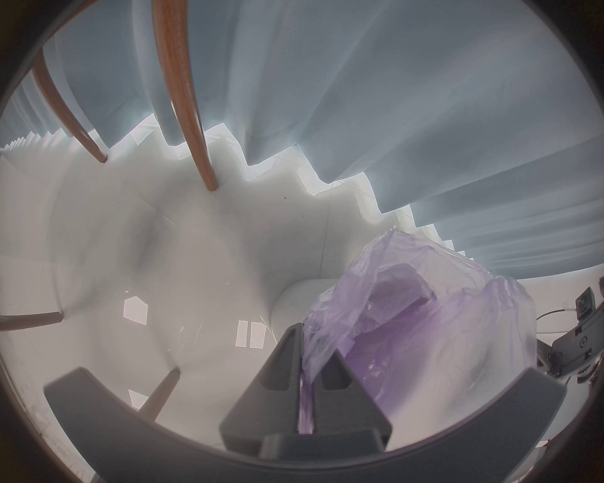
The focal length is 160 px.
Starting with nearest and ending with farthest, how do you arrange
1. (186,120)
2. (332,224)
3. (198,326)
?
(186,120) < (198,326) < (332,224)

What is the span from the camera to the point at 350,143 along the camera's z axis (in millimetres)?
283

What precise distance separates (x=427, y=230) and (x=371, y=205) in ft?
1.184

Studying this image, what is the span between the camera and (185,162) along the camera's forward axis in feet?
1.120

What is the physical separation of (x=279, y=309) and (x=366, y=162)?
1.339ft

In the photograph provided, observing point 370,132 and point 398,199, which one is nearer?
point 370,132

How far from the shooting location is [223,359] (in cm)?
29.2

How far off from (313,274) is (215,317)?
25.1cm

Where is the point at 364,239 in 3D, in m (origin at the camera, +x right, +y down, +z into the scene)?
(0.190, -0.008, 0.485)

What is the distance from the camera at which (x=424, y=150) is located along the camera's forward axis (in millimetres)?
286

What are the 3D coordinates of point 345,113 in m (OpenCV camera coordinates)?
(0.079, -0.238, 0.246)

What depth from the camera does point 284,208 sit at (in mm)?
411

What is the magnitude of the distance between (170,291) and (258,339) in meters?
0.221

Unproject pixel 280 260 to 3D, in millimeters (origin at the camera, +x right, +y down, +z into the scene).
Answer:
(-51, 42, 383)

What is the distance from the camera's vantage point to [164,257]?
0.957ft

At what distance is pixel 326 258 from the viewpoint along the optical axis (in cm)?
42.7

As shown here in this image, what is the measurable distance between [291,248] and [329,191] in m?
0.213

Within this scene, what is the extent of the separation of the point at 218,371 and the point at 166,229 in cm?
34.1

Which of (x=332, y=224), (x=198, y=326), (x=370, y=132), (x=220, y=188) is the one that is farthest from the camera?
(x=332, y=224)

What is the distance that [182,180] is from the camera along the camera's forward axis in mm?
333

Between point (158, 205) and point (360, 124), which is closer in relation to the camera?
point (360, 124)

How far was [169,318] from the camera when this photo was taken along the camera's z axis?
270 millimetres
